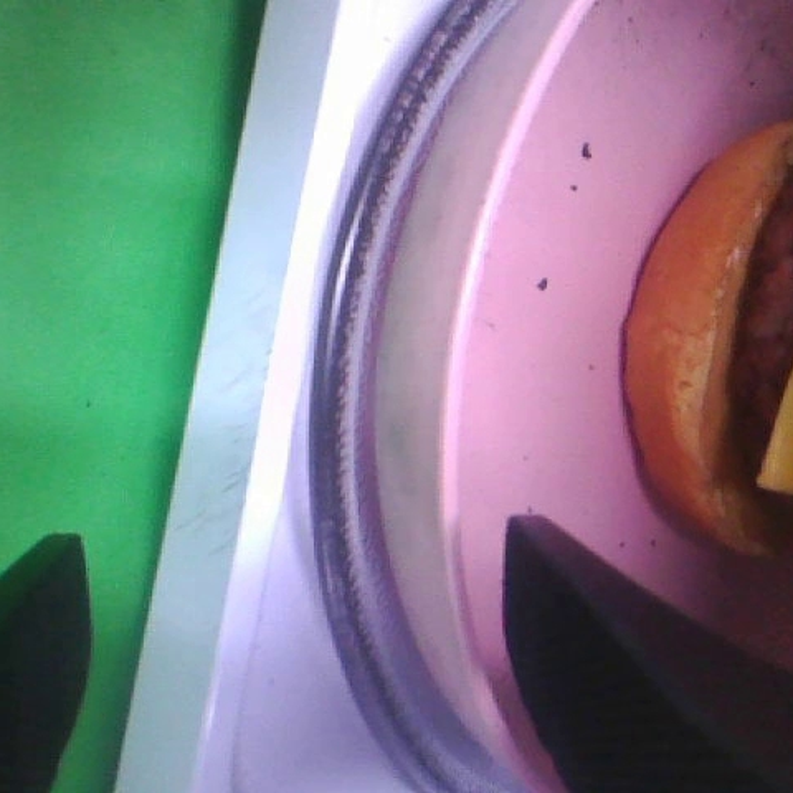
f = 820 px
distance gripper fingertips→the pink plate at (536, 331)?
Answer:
93 mm
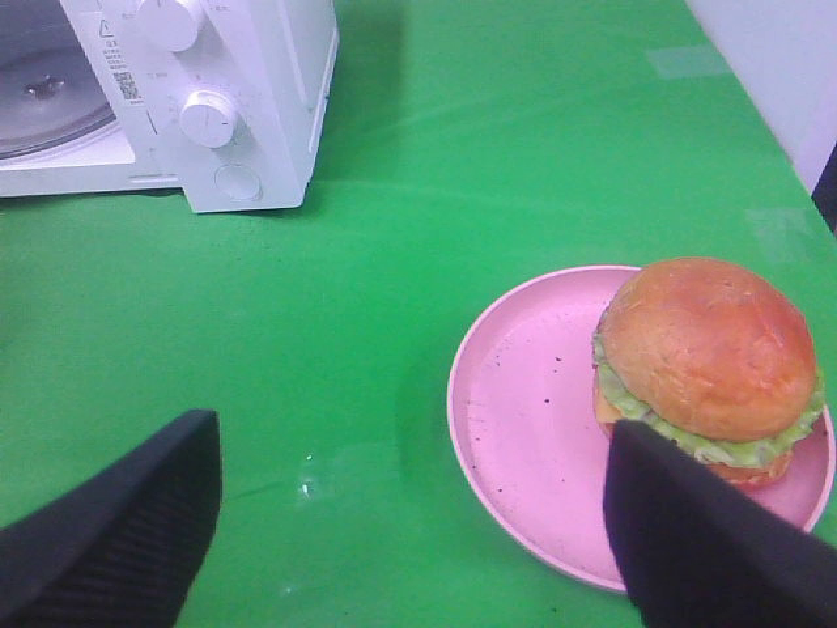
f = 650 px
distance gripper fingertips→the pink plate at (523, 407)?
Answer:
293 mm
